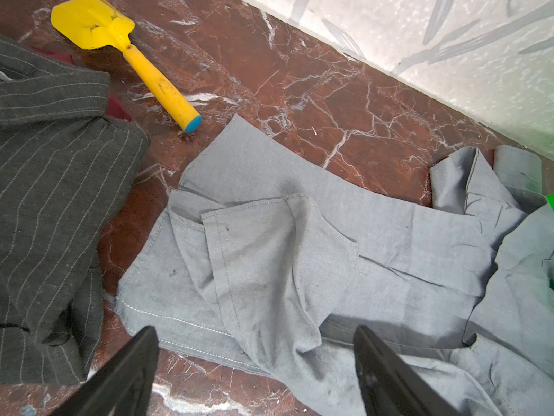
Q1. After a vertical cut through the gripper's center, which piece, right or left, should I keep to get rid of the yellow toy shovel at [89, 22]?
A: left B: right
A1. B: right

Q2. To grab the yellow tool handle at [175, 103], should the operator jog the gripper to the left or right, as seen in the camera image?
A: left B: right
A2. A: left

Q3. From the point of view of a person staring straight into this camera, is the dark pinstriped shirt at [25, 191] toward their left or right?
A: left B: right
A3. B: right

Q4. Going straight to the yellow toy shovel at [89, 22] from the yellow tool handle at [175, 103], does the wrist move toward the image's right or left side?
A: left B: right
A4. A: left

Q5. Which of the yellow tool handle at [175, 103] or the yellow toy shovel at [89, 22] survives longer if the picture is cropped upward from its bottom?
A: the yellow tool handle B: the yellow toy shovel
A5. B: the yellow toy shovel

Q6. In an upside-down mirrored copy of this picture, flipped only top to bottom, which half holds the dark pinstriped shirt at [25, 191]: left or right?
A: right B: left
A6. B: left

